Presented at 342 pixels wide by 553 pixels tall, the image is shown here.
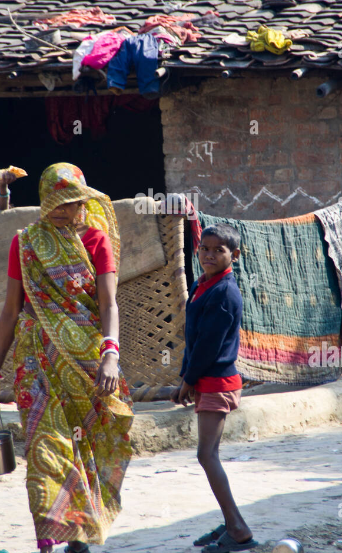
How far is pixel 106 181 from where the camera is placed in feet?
67.6

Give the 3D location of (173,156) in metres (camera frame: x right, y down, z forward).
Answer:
(0.03, -1.05, 15.31)

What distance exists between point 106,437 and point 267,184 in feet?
28.2

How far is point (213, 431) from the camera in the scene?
6858mm

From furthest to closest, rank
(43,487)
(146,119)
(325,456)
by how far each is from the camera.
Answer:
1. (146,119)
2. (325,456)
3. (43,487)

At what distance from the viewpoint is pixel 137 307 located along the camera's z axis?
10695 mm

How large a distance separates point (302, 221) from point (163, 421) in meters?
2.35

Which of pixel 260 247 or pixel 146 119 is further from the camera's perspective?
pixel 146 119

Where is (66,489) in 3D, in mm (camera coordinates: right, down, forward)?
(-384, 781, 6408)

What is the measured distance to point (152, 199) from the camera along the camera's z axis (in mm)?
10702

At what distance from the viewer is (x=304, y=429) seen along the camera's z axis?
11328 millimetres

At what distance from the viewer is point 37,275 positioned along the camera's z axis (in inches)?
264

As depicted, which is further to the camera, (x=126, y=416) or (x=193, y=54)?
(x=193, y=54)

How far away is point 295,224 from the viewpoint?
39.6 ft

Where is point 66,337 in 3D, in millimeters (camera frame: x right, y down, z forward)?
(-395, 230, 6613)

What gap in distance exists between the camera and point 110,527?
7184 mm

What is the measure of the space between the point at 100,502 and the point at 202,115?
8855 millimetres

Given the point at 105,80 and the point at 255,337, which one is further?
the point at 105,80

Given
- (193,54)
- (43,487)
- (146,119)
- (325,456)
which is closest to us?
(43,487)

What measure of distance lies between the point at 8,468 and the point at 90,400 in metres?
0.50

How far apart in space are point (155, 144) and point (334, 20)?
5.62 metres

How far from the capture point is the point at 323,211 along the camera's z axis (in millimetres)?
12354

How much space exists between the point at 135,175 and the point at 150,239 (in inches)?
392
